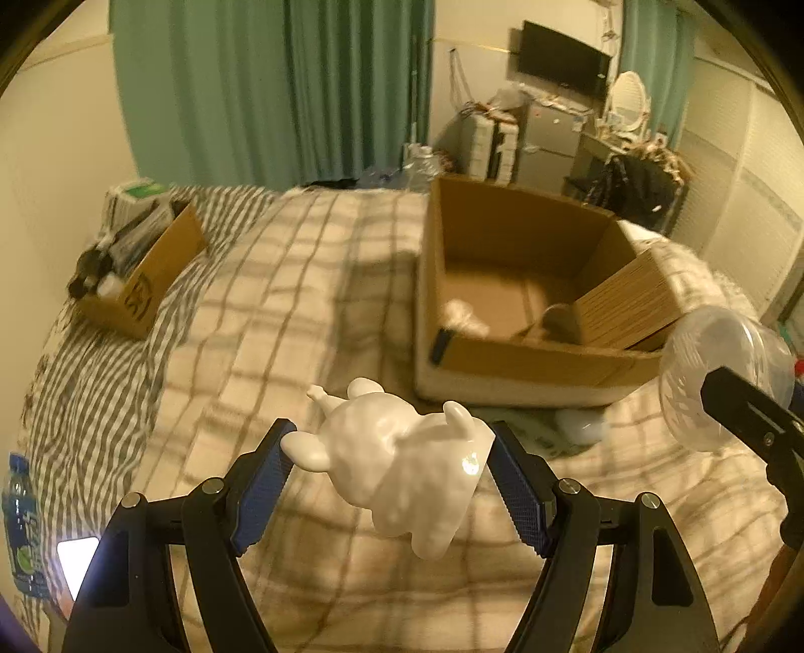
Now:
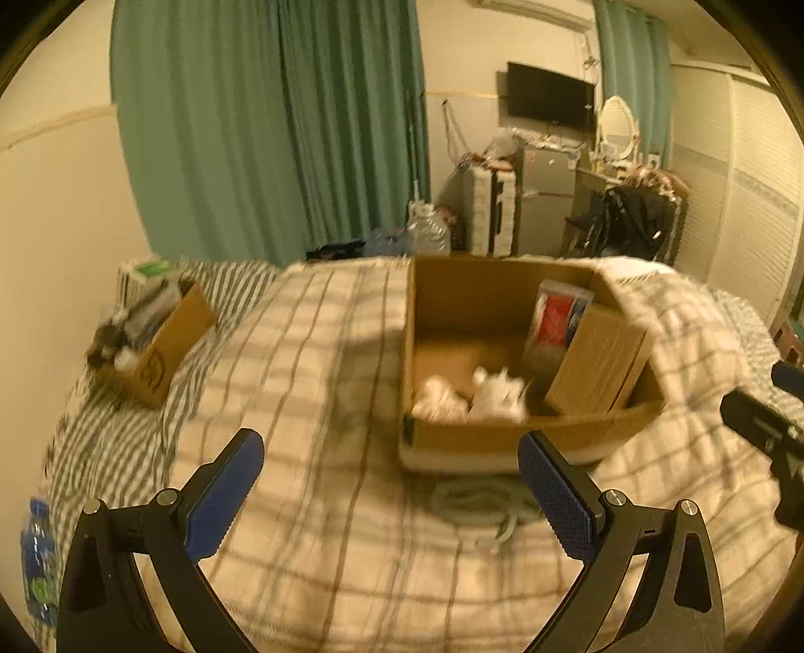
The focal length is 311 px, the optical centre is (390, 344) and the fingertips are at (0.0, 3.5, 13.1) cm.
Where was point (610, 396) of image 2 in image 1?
[634, 337]
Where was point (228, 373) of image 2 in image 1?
[225, 291]
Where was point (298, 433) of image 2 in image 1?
[304, 354]
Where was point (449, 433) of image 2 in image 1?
[484, 352]
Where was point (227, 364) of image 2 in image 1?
[224, 282]
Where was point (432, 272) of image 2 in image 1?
[456, 193]
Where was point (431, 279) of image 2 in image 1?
[455, 199]
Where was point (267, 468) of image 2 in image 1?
[272, 394]
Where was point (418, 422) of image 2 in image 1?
[456, 336]
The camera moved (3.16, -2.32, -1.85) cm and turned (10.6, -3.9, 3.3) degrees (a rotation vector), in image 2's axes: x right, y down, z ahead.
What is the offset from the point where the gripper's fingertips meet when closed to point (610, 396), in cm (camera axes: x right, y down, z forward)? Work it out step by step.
Match in image 1: (634, 337)
Lens distortion: too large to triangulate
Depth by eye ≈ 20.7 cm
Right of the camera ≈ 18.3 cm
Down from the camera ≈ 4.3 cm
From the fingertips = (right, down, depth) - fingertips = (18.3, 4.3, 20.7) - (0.0, 3.5, 13.1) = (18.3, 0.8, 7.6) cm
Would the fingertips close on that exact spot? no
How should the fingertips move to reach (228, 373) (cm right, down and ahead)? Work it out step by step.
Match in image 1: (225, 291)
Lens distortion: noticeable, but triangulation still works here
With the camera's turn undone = (225, 291) rotated by (-10.6, 3.9, -3.3) degrees = (252, 358)
Shift in x = 252 - 228 = 24 px
Pixels from centre = 252 - 390 = -138 px
Depth = (focal length × move right - pixels from centre × move ahead) / shift = (311 × 3.16 - (-138) × (-1.85)) / 24 = (982.76 - 255.3) / 24 = 727.46 / 24 = 30.3 cm
Right of the camera ≈ -17.5 cm
Down from the camera ≈ 3.1 cm
From the fingertips = (right, down, depth) - fingertips = (-17.5, 3.1, 30.3) - (0.0, 3.5, 13.1) = (-17.5, -0.4, 17.2) cm
Would the fingertips close on that exact spot? no
